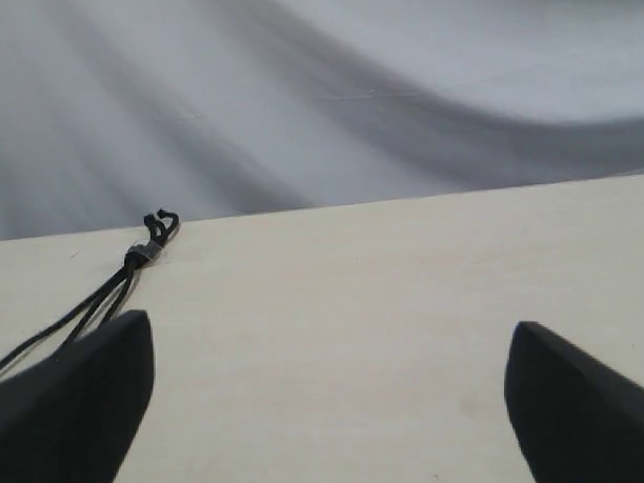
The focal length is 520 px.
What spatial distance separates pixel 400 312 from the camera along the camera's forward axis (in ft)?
1.611

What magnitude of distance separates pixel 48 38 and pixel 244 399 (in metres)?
0.891

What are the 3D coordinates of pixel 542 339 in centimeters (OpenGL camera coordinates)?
(4.4, -1.9, -10.6)

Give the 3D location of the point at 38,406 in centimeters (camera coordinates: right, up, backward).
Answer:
(-4.1, -2.4, -7.6)

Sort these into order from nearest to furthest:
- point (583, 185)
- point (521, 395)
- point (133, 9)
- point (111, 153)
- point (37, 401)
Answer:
point (37, 401) < point (521, 395) < point (583, 185) < point (133, 9) < point (111, 153)

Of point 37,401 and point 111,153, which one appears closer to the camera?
point 37,401

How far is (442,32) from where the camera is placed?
2.931ft

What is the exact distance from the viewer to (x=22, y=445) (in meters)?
0.064

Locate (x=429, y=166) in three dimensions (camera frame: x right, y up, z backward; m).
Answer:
(0.212, 0.147, -1.018)

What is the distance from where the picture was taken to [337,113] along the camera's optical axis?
3.274 ft

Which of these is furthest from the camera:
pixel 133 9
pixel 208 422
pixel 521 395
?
pixel 133 9

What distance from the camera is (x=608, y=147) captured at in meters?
0.941

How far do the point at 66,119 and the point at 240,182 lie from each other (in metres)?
0.378

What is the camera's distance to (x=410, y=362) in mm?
429

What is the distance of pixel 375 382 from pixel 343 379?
2.6cm

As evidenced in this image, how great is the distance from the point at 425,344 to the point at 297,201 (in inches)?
26.78

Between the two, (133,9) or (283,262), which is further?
(133,9)

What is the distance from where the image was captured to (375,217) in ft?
2.229

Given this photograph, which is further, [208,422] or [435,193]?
[435,193]

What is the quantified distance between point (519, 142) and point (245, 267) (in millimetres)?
616

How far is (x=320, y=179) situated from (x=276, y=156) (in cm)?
10.2

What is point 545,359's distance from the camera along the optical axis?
0.100 meters

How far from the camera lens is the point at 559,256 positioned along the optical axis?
0.536 metres
